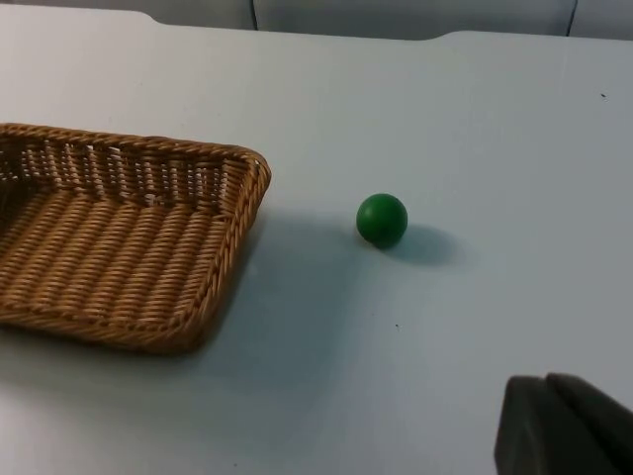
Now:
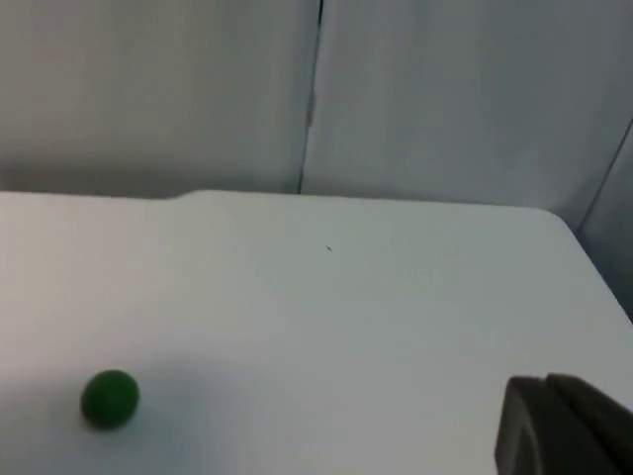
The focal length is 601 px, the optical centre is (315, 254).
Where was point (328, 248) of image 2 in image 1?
[602, 96]
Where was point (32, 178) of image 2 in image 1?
[298, 28]
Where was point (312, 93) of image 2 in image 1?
out of view
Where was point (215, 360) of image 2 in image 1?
[473, 198]
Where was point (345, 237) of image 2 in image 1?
[623, 84]
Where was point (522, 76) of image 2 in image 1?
out of view
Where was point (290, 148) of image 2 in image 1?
out of view
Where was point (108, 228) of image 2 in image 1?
[369, 72]
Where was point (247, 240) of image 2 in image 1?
[509, 86]
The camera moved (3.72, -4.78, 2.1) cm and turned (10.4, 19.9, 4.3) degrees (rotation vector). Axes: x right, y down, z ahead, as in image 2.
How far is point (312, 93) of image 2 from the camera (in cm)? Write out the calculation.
Match in image 1: out of view, so can't triangulate
Depth by eye: about 72.7 cm
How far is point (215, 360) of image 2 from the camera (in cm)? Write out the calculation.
Match in image 1: (473, 198)
Lens distortion: small
With the camera's turn undone = (473, 198) rotated by (-10.4, -19.9, -4.3) degrees = (260, 305)
Disparity in y = 305 - 360 = -55 px
Pixels from centre = 305 - 254 = 51 px
Depth = (focal length * move down - pixels from centre * move ahead) / disparity = (601 * (-4.78) - 51 * 2.1) / (-55) = (-2872.78 - 107.1) / (-55) = -2979.88 / (-55) = 54.2 cm
